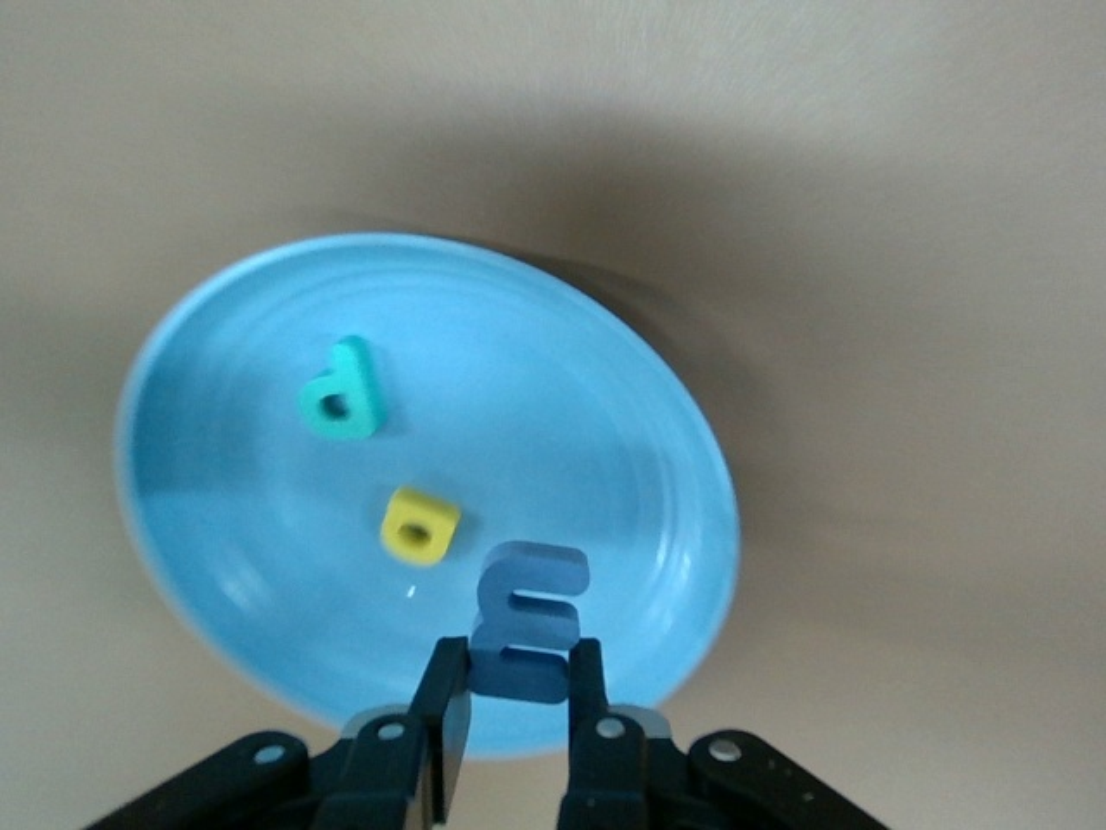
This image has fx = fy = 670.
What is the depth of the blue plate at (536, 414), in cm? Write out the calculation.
Actual size: about 18.8 cm
Edges: (121, 494), (721, 455)
Apparent size = sqrt((721 - 121)^2 + (494 - 455)^2) = 601 px
Depth = focal length * actual size / apparent size = 670 * 18.8 / 601 = 21.0 cm
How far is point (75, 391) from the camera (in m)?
0.231
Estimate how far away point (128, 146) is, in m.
0.192
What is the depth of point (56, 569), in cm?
27.1
